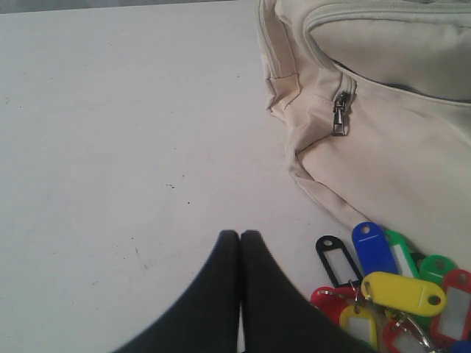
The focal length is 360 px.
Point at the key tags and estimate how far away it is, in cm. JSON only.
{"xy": [397, 290], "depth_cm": 22.0}
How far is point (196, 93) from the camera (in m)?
0.439
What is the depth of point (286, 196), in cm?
31.1
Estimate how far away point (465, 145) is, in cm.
24.9
